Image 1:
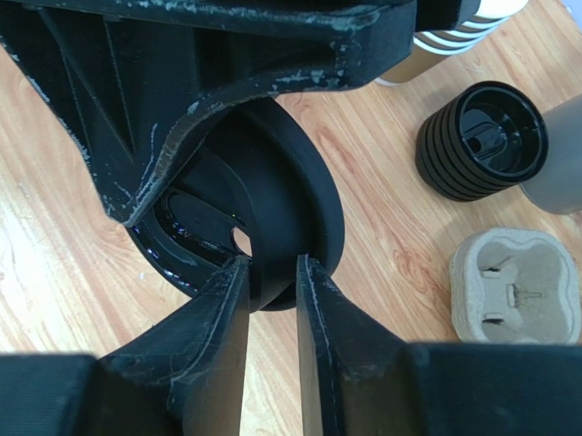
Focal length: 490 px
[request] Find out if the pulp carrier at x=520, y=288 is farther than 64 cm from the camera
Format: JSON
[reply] {"answer": false}
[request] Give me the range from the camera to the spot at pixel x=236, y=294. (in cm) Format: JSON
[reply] {"answer_cm": 11.5}
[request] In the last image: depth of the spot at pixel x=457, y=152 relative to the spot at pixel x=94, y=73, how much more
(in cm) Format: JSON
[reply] {"answer_cm": 28.0}
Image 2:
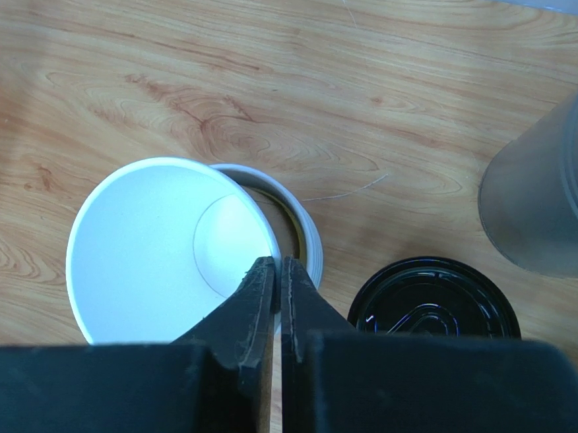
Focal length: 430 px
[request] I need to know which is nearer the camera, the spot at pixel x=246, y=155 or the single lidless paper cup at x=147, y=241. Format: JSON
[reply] {"answer": "single lidless paper cup at x=147, y=241"}
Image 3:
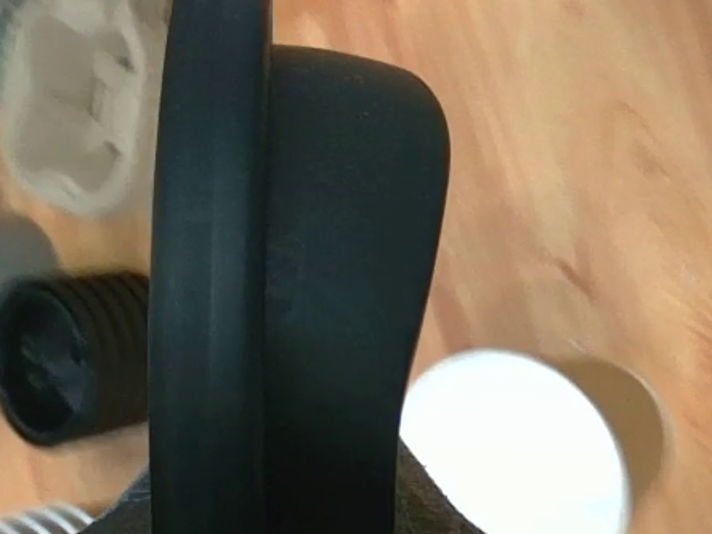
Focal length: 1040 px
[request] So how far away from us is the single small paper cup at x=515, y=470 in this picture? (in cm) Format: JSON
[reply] {"answer_cm": 35.4}
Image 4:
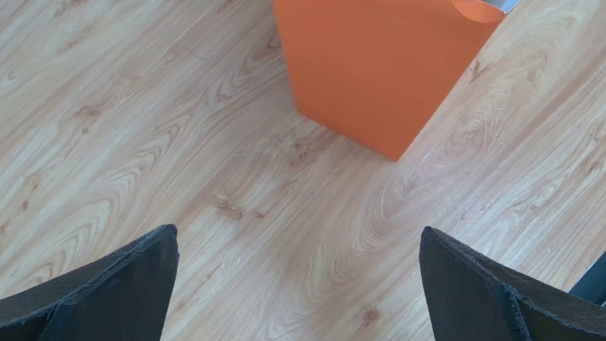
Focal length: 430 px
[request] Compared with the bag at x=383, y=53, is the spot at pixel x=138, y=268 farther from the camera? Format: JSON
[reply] {"answer": false}
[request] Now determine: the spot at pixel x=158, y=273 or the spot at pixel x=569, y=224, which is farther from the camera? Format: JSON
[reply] {"answer": "spot at pixel x=569, y=224"}
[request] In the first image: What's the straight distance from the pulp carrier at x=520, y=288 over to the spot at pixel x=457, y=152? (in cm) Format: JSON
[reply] {"answer_cm": 14.2}
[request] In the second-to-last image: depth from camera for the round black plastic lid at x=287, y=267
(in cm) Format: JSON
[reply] {"answer_cm": 9.0}
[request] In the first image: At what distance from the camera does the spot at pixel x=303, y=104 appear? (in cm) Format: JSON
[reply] {"answer_cm": 45.0}
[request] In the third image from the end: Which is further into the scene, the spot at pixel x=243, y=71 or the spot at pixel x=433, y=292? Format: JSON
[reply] {"answer": "spot at pixel x=243, y=71"}
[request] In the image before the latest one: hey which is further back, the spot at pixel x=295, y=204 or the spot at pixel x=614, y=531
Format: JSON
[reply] {"answer": "spot at pixel x=614, y=531"}
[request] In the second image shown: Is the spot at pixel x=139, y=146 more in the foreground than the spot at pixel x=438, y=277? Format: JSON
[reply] {"answer": false}
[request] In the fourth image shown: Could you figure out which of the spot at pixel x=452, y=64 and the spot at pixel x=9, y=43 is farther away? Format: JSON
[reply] {"answer": "spot at pixel x=9, y=43"}
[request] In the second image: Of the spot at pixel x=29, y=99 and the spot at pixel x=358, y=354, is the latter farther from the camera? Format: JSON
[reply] {"answer": false}
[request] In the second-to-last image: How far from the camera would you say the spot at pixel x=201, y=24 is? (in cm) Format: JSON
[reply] {"answer_cm": 9.3}
